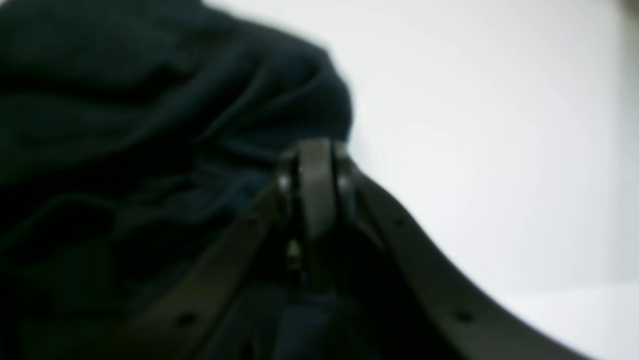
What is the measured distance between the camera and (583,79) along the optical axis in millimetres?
298

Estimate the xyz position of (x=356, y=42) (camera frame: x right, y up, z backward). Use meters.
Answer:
(0.026, 0.096, -0.256)

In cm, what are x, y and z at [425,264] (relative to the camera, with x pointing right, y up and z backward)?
(2.1, -1.6, -6.9)

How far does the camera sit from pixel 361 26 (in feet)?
0.86

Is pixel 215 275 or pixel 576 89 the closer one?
pixel 215 275

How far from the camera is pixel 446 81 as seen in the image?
26.4 cm

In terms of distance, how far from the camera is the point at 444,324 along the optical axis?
2.16 inches

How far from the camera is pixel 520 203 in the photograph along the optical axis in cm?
24.4

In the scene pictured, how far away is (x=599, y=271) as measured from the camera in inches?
9.47

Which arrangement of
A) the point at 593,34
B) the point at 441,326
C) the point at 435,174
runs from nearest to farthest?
the point at 441,326
the point at 435,174
the point at 593,34

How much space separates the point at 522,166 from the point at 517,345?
23.7 centimetres

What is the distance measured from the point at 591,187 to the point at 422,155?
13.9 centimetres

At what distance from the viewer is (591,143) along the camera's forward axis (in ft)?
0.91

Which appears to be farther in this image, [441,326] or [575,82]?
[575,82]

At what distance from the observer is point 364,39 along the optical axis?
259mm

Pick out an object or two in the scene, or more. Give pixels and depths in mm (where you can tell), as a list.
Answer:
- t-shirt [104, 108]
- bare table [498, 122]: 263 mm

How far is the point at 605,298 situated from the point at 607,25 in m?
0.25

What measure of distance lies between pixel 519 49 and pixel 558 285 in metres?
0.19
